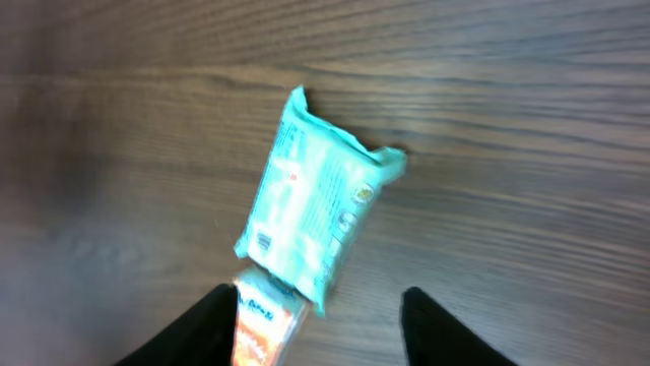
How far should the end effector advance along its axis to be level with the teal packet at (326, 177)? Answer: Looks like 98 mm.
